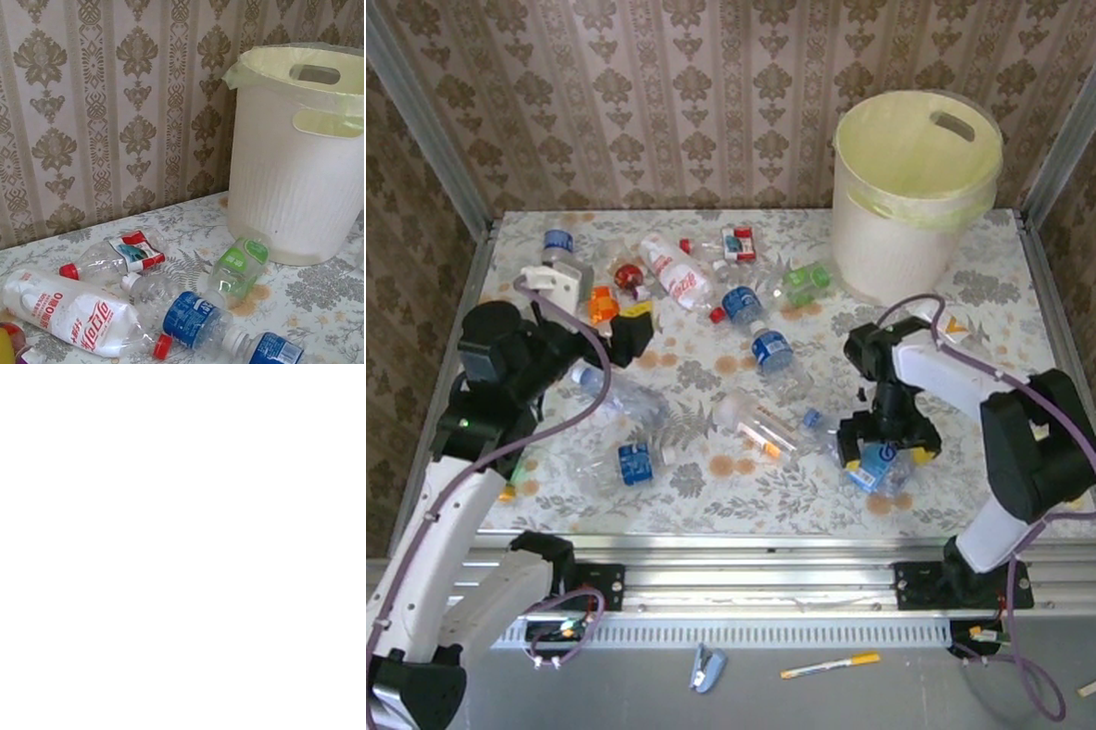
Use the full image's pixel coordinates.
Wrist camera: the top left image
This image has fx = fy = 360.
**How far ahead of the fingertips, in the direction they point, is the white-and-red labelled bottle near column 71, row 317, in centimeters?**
Roughly 28.0 cm ahead of the tips.

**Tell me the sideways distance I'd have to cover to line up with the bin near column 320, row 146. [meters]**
From here, 0.176 m right.

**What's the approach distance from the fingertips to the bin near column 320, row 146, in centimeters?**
About 39.4 cm.

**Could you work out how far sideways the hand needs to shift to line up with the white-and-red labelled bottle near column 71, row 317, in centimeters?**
14.5 cm left, more or less.

